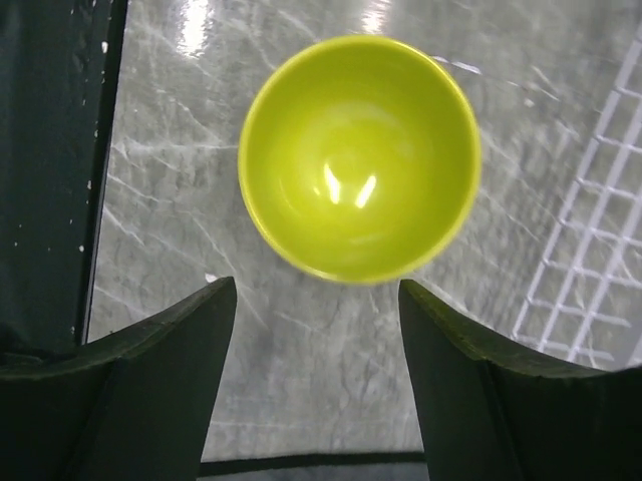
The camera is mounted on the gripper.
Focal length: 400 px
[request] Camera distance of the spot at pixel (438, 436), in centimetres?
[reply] Approximately 9.3 centimetres.
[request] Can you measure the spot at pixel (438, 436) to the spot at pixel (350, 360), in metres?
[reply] My estimate is 0.210 metres.
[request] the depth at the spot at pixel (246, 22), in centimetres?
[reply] Depth: 22.9 centimetres.
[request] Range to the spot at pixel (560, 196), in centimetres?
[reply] Depth: 28.6 centimetres.
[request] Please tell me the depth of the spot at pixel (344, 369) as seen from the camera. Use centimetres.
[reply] That's 30.0 centimetres.
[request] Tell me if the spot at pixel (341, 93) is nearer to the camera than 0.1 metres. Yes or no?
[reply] No.
